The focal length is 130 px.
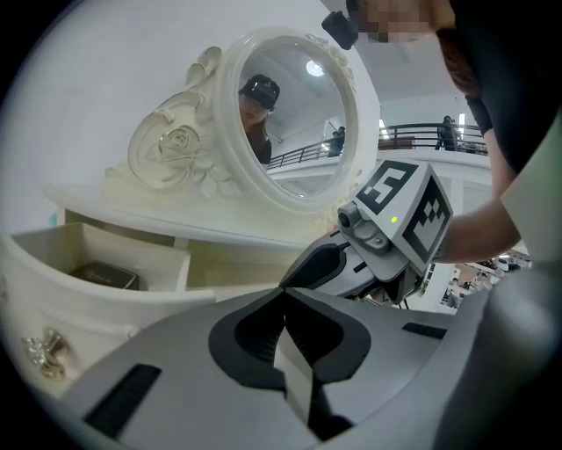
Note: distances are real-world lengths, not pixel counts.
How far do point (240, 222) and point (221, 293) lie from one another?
0.141m

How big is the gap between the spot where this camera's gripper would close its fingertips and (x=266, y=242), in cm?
7.5

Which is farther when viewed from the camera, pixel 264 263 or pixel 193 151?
pixel 264 263

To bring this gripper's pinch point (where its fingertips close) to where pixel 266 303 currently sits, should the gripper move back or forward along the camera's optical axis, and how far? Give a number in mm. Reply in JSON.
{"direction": "back", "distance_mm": 31}

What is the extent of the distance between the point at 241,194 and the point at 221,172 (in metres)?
0.055

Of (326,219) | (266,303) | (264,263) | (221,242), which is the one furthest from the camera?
(326,219)

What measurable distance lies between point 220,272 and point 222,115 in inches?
10.95

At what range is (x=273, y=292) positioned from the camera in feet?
0.320

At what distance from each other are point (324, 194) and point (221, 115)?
33.7 cm

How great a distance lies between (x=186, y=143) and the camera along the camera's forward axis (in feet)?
0.526

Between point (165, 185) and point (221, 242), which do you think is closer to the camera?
point (221, 242)

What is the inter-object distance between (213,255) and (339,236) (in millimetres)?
229

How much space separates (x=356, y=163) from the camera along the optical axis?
452mm

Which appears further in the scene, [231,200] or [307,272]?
[231,200]

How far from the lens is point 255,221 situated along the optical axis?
0.284 metres

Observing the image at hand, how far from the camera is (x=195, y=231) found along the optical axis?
110mm

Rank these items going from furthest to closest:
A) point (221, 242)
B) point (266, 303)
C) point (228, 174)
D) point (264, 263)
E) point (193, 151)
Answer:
point (264, 263)
point (228, 174)
point (193, 151)
point (221, 242)
point (266, 303)

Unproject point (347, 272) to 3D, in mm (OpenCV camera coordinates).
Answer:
(59, 45, 111)

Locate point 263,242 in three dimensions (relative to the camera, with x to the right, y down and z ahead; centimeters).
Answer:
(-2.4, 2.3, 16.9)

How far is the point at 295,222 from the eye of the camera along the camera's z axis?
0.352m

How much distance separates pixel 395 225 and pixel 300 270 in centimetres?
11.8

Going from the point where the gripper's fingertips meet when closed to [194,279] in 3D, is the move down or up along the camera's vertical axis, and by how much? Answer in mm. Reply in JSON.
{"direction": "down", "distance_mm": 28}

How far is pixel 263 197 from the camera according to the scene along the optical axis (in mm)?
271

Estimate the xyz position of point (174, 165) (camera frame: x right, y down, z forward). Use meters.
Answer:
(-0.172, -0.093, 0.166)

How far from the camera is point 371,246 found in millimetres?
101

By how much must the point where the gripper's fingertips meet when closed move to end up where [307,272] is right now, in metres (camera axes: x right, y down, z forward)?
(0.024, 0.007, 0.052)

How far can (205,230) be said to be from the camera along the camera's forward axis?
119 mm
